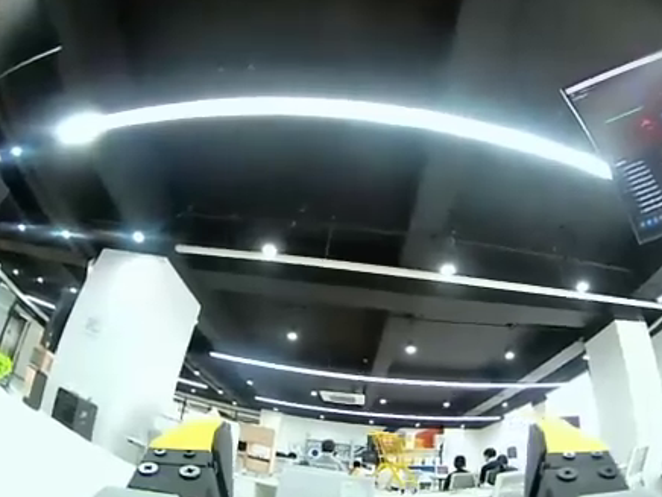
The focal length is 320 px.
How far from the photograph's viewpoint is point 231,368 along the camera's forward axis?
205.28 inches

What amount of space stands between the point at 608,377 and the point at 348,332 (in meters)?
3.668

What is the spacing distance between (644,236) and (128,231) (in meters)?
4.084

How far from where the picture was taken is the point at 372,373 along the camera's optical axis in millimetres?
5131

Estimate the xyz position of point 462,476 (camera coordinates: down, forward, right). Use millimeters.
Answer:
(2974, 3134, 1617)

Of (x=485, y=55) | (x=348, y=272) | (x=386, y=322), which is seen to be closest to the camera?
(x=485, y=55)

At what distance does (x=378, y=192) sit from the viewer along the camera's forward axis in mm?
2685

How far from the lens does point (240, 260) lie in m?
3.593

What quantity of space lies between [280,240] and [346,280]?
0.826m

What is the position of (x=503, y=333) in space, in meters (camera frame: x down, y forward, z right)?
(1.184, 3.905, 2.395)

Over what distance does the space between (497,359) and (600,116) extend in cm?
508.0

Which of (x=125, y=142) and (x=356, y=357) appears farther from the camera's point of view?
(x=356, y=357)

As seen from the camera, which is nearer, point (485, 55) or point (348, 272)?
point (485, 55)

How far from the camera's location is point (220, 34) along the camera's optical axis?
1820 millimetres

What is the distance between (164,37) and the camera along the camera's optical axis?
1.825 meters

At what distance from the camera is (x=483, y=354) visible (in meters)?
4.419

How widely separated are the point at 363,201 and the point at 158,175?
82.85 inches

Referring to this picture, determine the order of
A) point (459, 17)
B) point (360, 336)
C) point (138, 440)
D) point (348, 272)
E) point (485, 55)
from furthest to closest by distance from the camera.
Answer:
point (360, 336) → point (348, 272) → point (138, 440) → point (485, 55) → point (459, 17)

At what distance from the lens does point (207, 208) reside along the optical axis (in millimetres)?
3182

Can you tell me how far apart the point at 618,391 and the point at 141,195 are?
5959 mm

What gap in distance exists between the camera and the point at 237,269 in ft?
11.598

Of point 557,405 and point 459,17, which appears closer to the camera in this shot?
point 459,17

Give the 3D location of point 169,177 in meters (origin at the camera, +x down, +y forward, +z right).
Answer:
(-0.734, 2.906, -1.654)
